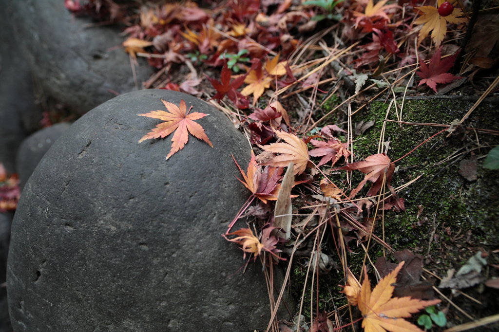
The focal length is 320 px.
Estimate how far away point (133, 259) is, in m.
0.248
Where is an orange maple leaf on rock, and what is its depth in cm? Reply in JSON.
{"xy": [175, 124], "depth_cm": 27.7}
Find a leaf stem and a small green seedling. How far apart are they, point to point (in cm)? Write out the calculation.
Leaf stem: at (418, 146), depth ≈ 26.6 cm
Small green seedling: at (235, 60), depth ≈ 38.4 cm
Gap in the image plane ≈ 19.2 cm
Depth gap = 38.4 - 26.6 = 11.8 cm
Straight-line distance = √(gap in the image plane² + depth gap²) = √(19.2² + 11.8²) = 22.5 cm
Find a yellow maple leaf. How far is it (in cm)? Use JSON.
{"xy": [289, 152], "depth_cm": 27.3}
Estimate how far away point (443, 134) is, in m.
0.261
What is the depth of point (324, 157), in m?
0.288
